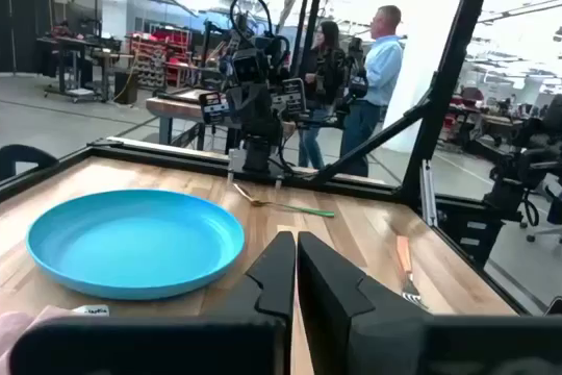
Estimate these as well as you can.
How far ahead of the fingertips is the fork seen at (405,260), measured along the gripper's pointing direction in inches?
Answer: ~13.5 inches
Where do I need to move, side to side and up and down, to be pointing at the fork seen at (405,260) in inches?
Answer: right 7.5 inches, then down 8.5 inches
